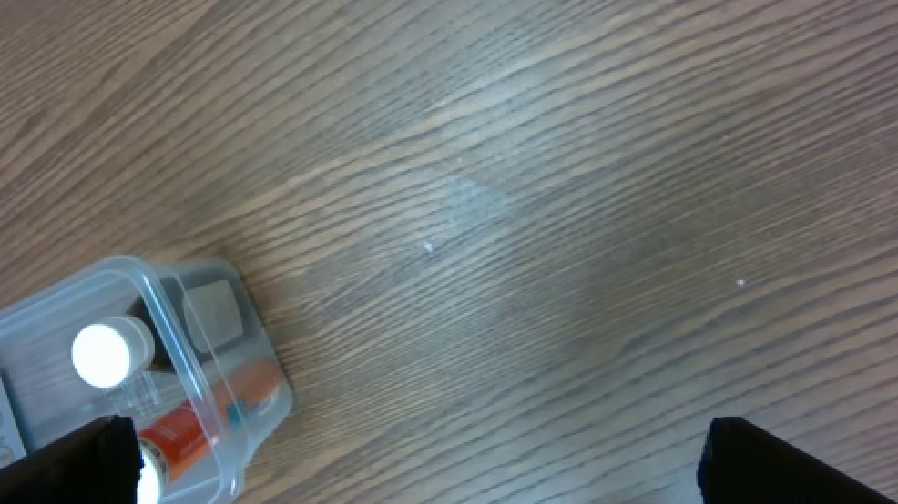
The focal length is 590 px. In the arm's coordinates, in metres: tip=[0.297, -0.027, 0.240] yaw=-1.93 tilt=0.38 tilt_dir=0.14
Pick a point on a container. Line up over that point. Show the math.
Container: at (188, 299)
Spot straight below the gripper: (497, 253)
Offset right in the picture ≈ -0.156 m
Offset up in the picture ≈ -0.021 m
Picture right, in the arm's axes = (cos(yaw), sin(yaw)) = (cos(-1.93), sin(-1.93)) = (-0.352, -0.936)
Picture up, in the arm's axes = (-sin(yaw), cos(yaw)) = (0.936, -0.352)
Move = offset right · picture right + offset up · picture up = -0.156 · (-0.352, -0.936) + (-0.021) · (0.936, -0.352) = (0.035, 0.153) m
Goal = tip + move = (0.297, -0.027) + (0.035, 0.153) = (0.332, 0.126) m
Length of the move = √(0.035² + 0.153²) = 0.157 m
Lined up already (within 0.02 m)? 0.157 ≥ 0.02, so no
